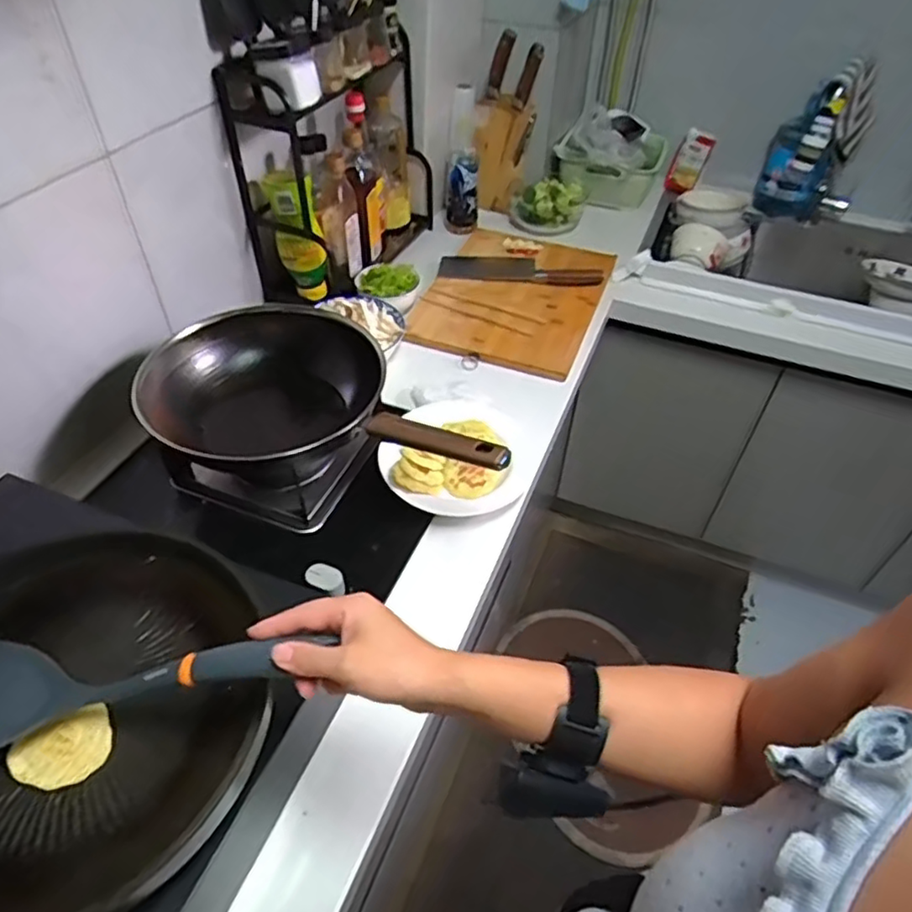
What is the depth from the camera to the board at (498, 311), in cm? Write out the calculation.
Edges: (432, 281), (591, 321)
Physical span parallel to the image plane ≈ 30.3 cm
Span in the image = √((591 − 432)² + (321 − 281)²) = 164 px
Focal length ≈ 640 px
Distance from the camera = focal length × physical span ÷ span in the image = 640 × 30.3 ÷ 164 = 118.2 cm
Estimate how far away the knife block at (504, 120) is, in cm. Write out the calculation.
Edges: (534, 43), (494, 211)
Physical span parallel to the image plane ≈ 34.4 cm
Span in the image = √((534 − 494)² + (211 − 43)²) = 173 px
Distance from the camera = focal length × physical span ÷ span in the image = 640 × 34.4 ÷ 173 = 127.3 cm
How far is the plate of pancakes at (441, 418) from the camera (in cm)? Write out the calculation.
Edges: (376, 460), (522, 460)
Physical span parallel to the image plane ≈ 20.3 cm
Span in the image = 522 − 376 = 146 px
Distance from the camera = focal length × physical span ÷ span in the image = 640 × 20.3 ÷ 146 = 89.0 cm
